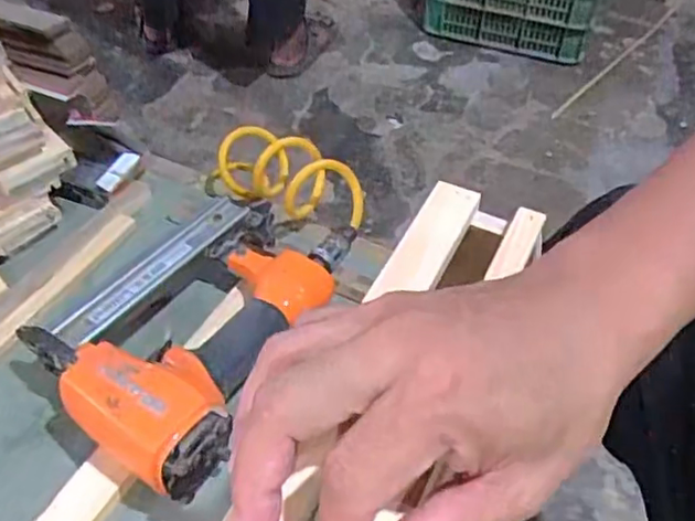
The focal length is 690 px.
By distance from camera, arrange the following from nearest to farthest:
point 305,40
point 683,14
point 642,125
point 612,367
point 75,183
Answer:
1. point 612,367
2. point 75,183
3. point 642,125
4. point 305,40
5. point 683,14

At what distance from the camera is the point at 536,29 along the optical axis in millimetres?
1671

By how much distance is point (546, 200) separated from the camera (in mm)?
1365

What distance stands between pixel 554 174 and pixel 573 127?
0.530 ft

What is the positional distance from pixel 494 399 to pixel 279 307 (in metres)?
0.310

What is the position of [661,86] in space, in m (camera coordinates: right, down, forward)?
(0.731, -0.405, 1.616)

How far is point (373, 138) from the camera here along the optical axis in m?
1.505

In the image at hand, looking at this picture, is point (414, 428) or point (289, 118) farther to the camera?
point (289, 118)

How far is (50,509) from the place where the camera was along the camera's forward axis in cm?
45.0

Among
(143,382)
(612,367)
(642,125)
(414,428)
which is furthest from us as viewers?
(642,125)

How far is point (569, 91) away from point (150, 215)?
1.259 m

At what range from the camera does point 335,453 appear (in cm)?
22.1

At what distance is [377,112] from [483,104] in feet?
0.796

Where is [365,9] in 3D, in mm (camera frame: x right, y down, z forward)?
(51, -698, 1929)

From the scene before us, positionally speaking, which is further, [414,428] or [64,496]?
[64,496]

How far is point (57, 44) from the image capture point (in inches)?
52.66

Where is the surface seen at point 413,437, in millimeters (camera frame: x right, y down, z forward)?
(20, 54, 214)

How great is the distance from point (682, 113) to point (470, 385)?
1.511 m

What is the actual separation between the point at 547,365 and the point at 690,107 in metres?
1.511

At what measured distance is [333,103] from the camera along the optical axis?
1.566 metres

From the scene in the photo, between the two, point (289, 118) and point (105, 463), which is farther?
point (289, 118)

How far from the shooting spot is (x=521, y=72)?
1.669 meters

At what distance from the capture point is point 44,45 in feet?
4.344
